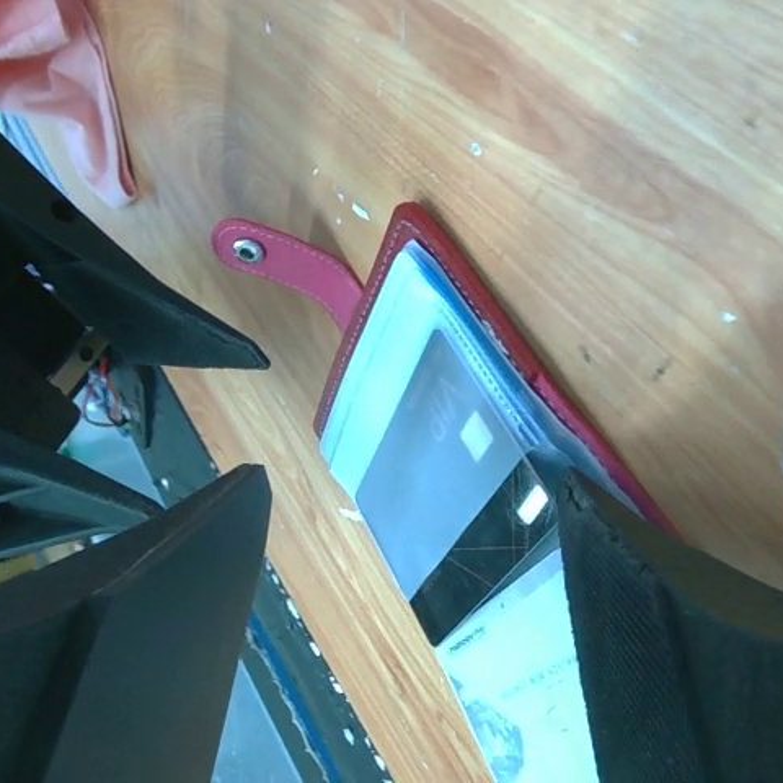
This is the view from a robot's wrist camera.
What is the remaining forward travel for the fingers to reach the pink cloth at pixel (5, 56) (centimetres)?
Answer:
About 26.2 centimetres
Should you shift left or right to be lined up with the pink cloth?
Answer:
Left
